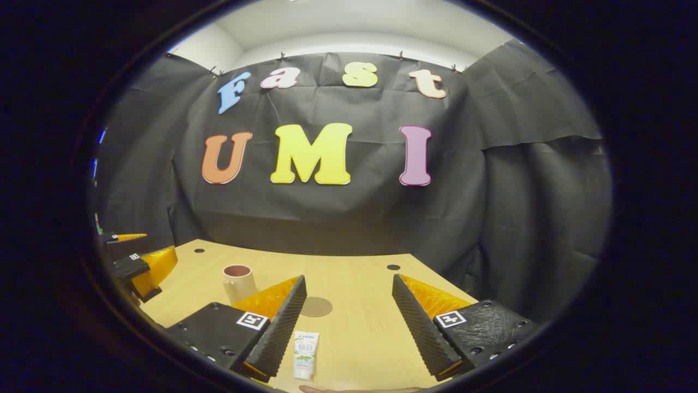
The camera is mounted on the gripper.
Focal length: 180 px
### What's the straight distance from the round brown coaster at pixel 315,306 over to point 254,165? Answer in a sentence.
The straight-line distance between the round brown coaster at pixel 315,306 and point 254,165 is 708 mm.

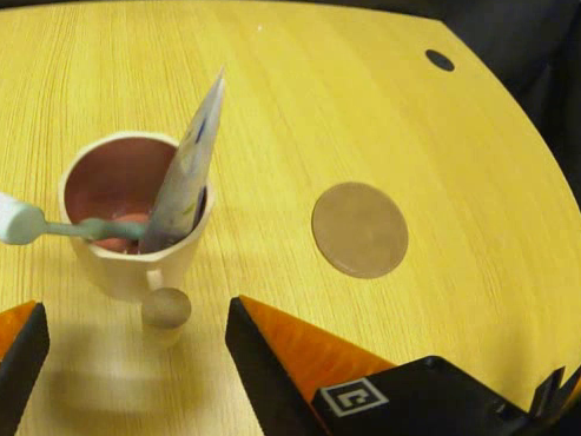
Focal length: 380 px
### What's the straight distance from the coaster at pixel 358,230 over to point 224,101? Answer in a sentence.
The straight-line distance between the coaster at pixel 358,230 and point 224,101 is 172 mm.

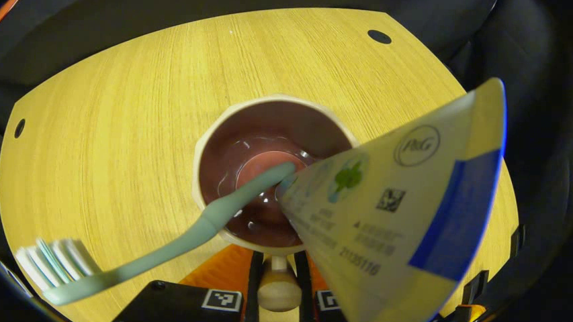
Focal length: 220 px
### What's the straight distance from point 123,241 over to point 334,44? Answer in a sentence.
The straight-line distance between point 123,241 and point 334,44 is 497 mm.

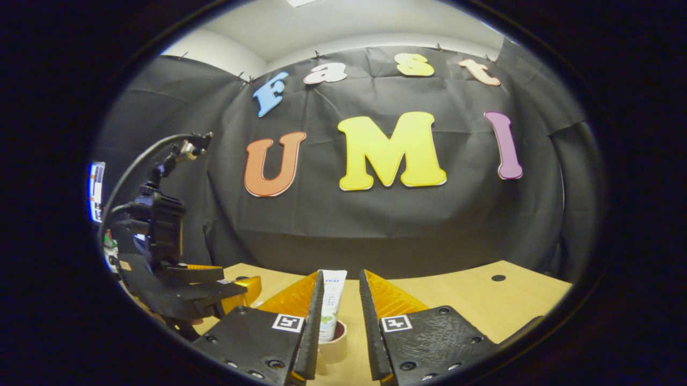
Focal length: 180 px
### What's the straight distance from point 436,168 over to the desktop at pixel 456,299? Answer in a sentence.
The straight-line distance between point 436,168 and the desktop at pixel 456,299 is 465 mm.

